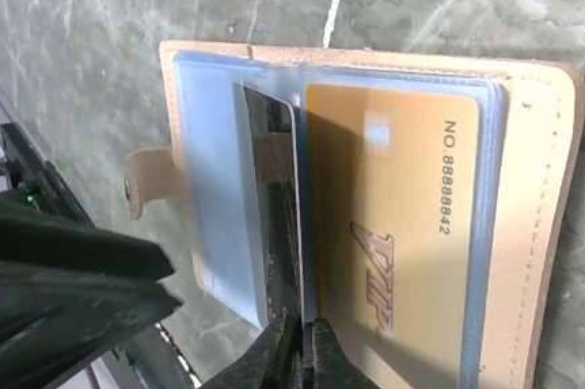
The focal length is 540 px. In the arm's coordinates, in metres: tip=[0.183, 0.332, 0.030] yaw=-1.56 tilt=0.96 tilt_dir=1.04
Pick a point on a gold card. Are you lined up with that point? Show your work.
Gold card: pixel (394, 237)
Where the gripper would land, going straight down: (344, 306)
Error right in the picture: about 0.018 m
Error up in the picture: about 0.028 m
Picture right, in the arm's axes = (cos(yaw), sin(yaw)) = (cos(-1.56), sin(-1.56)) = (0.011, -1.000)
Picture up, in the arm's axes = (-sin(yaw), cos(yaw)) = (1.000, 0.011)
Move = error right * picture right + error up * picture up = 0.018 * (0.011, -1.000) + 0.028 * (1.000, 0.011) = (0.028, -0.018) m
New position = tip + move = (0.183, 0.332) + (0.028, -0.018) = (0.211, 0.314) m
Distance to move = sqrt(0.028^2 + (-0.018)^2) = 0.033 m
Lined up (within 0.02 m)? 0.033 >= 0.02, so no
